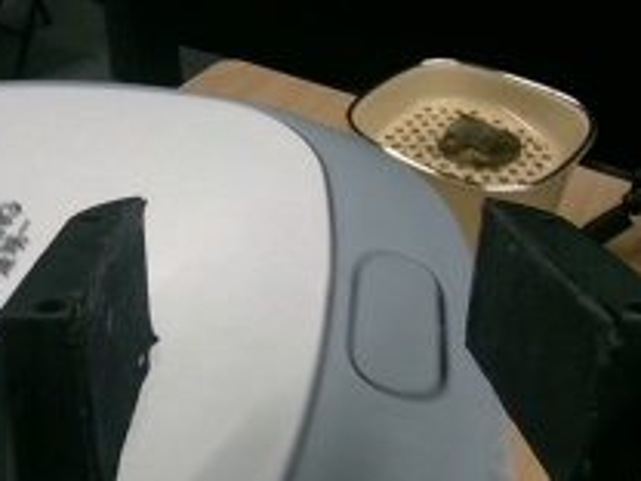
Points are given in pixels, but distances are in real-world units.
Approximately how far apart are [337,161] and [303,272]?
0.043 meters

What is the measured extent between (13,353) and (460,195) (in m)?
0.358

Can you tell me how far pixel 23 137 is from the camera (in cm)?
19.3

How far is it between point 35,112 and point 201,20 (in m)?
1.562

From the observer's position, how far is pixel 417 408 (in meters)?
0.130

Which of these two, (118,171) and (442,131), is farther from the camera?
(442,131)

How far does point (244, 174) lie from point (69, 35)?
2.363 m

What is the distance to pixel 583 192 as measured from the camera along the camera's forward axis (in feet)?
2.021

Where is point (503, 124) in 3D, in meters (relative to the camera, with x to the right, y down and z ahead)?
(0.130, -0.082, 0.495)

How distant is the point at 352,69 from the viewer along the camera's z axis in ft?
4.751

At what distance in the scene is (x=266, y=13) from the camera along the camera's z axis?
59.62 inches

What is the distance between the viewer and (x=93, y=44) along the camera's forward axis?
223.8 cm

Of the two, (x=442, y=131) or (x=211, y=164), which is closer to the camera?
(x=211, y=164)

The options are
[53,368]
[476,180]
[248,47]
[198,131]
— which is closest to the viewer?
[53,368]

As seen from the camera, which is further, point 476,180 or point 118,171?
point 476,180

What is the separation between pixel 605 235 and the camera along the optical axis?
21.29 inches

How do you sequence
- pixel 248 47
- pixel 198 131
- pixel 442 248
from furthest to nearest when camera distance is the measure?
pixel 248 47 > pixel 198 131 > pixel 442 248

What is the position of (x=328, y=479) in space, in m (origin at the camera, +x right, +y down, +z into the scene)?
(0.001, 0.042, 0.116)

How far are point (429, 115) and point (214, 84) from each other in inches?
12.53

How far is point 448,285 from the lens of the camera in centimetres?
16.0

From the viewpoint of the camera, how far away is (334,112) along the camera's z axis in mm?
703

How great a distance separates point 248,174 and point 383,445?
92mm

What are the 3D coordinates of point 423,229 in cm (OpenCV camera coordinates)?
(2.6, -0.3, 17.4)
